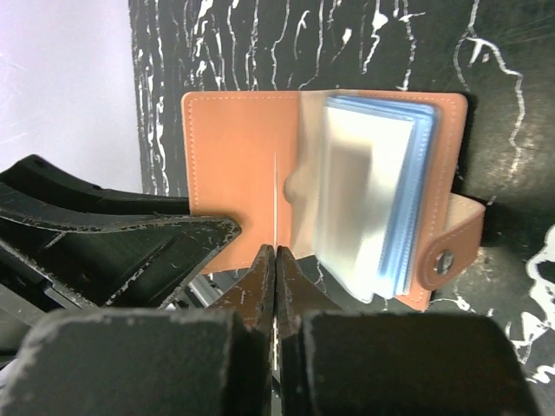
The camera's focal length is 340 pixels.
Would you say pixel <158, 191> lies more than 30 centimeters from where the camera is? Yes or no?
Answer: Yes.
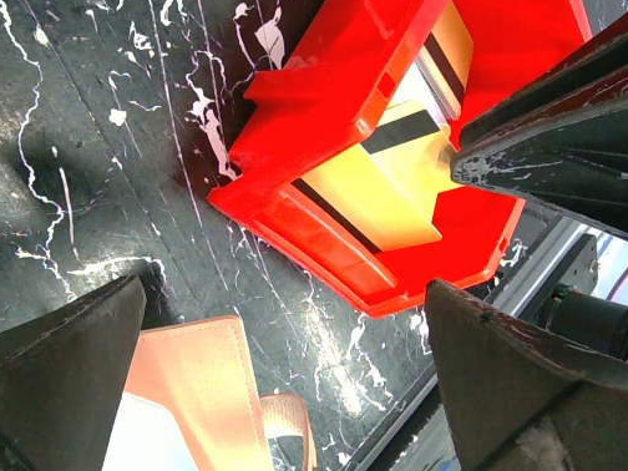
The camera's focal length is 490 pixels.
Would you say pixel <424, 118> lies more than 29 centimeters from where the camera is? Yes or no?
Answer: No.
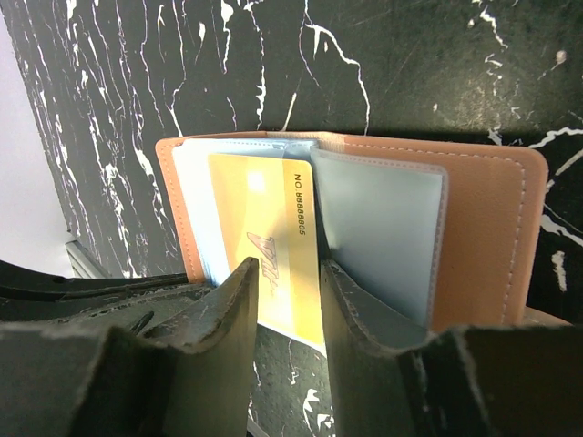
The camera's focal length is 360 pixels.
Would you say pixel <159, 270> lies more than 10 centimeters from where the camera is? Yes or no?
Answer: Yes.
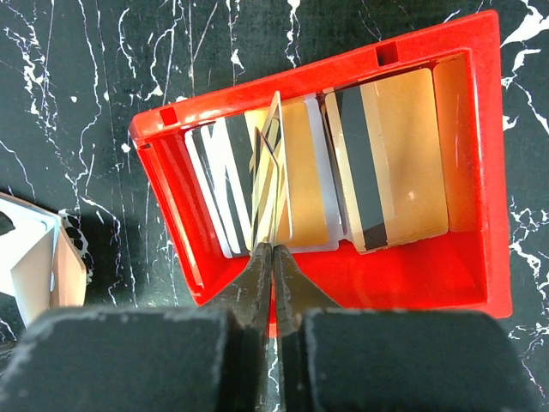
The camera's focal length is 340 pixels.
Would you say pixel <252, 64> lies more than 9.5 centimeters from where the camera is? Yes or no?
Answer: Yes.
